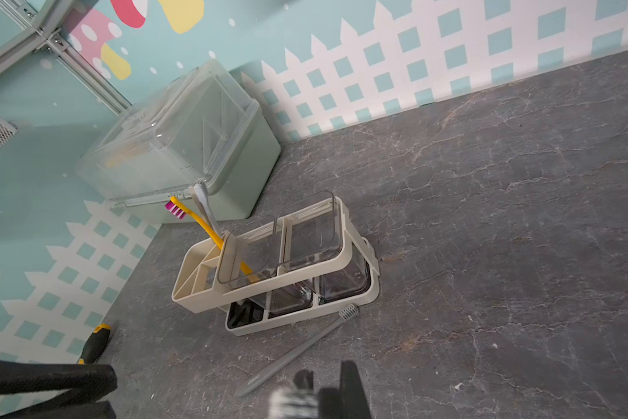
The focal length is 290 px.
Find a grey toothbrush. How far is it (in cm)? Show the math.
Pixel: (347, 312)
Edge pixels: (235, 394), (356, 306)
Size in the image = sqrt((356 - 235)^2 + (394 - 306)^2) = 150 px
Actual size ≈ 18.7 cm
Depth = focal length * actual size / size in the image = 290 * 18.7 / 150 = 36.2 cm
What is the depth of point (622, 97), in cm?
33.9
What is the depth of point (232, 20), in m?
0.537
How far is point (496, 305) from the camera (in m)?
0.284
